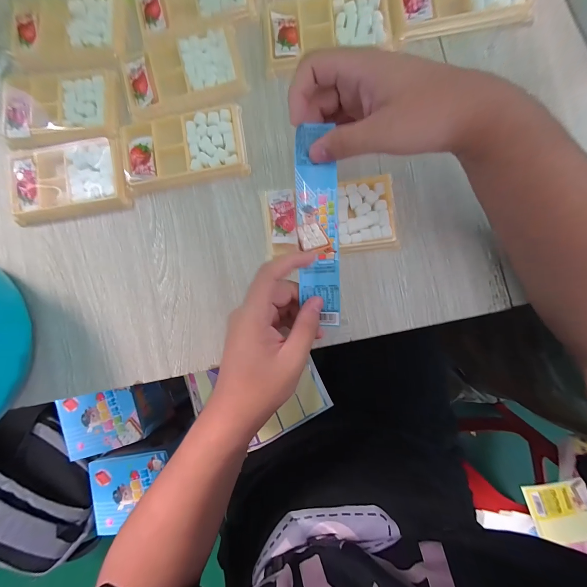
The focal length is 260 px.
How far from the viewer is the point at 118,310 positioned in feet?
0.97

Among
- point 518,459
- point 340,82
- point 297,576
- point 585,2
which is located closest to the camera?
point 340,82

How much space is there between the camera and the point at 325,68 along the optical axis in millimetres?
183

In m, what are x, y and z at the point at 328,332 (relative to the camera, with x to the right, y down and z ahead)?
(0.037, 0.040, 0.272)

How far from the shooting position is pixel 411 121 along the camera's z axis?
0.17 m

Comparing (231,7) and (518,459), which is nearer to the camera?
(231,7)

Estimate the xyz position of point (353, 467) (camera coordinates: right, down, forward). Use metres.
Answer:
(0.084, 0.242, 0.361)

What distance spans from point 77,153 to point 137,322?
201 mm

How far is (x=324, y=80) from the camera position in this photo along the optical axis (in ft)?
0.62

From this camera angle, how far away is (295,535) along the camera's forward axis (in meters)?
0.29

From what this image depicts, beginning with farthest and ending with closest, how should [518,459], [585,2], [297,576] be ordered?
[518,459] > [585,2] > [297,576]

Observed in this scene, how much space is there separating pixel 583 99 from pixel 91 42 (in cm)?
54.0

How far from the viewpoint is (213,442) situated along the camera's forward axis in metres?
0.21

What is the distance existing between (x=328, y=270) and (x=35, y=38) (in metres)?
0.45

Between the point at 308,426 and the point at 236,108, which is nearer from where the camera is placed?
the point at 236,108

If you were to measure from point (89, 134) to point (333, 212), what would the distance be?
0.30 m

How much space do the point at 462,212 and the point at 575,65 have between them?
0.632 feet

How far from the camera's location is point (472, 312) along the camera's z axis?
260mm

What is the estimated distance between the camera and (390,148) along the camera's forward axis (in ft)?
0.61

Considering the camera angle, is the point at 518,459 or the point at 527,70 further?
the point at 518,459

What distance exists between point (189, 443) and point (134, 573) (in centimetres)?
12.4

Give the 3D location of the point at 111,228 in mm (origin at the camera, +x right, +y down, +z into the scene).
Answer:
(-211, -75, 302)

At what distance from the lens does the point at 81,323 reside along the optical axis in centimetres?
29.9
